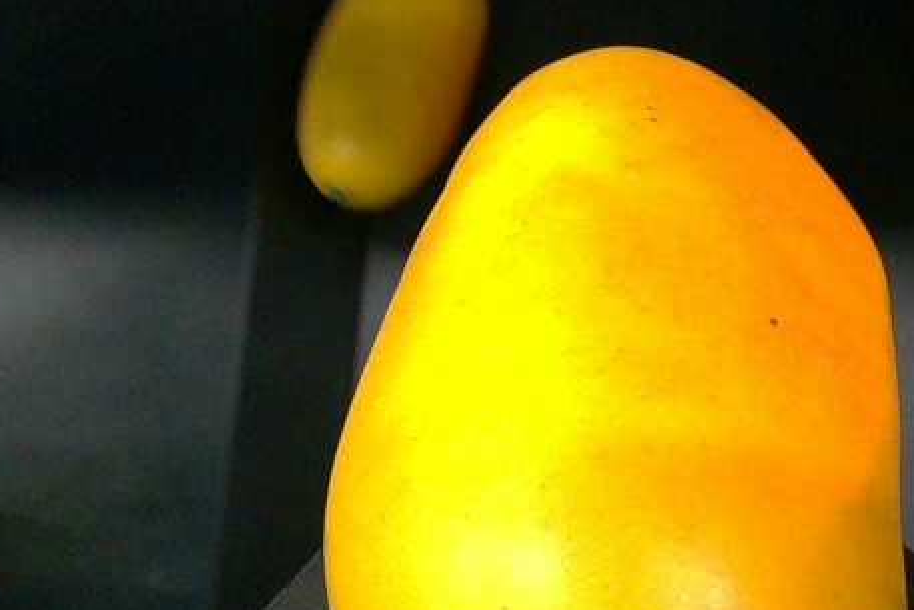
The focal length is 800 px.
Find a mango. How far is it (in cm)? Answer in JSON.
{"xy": [604, 368], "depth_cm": 6.4}
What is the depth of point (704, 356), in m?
0.065
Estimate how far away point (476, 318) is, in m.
0.069
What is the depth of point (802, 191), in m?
0.082
